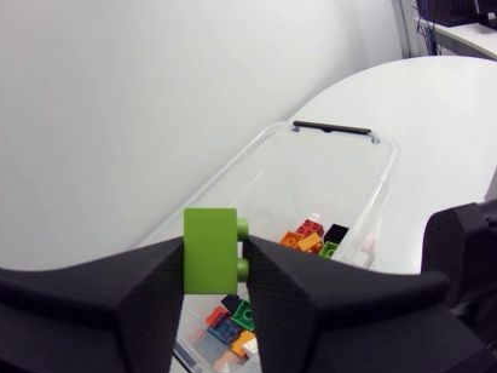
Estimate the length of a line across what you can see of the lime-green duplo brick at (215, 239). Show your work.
Actual size ≈ 3.1 cm
Edges: (215, 207), (215, 293)
Size in pixels = 293 - 207 = 86 px
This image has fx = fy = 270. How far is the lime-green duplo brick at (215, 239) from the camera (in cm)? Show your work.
Depth = focal length * actual size / size in pixels = 270 * 3.1 / 86 = 9.7 cm
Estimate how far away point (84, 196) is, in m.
0.49
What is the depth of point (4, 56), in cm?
33.6
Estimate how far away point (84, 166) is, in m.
0.48
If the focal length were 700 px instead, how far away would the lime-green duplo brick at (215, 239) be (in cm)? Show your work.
Depth = focal length * actual size / size in pixels = 700 * 3.1 / 86 = 25.2 cm
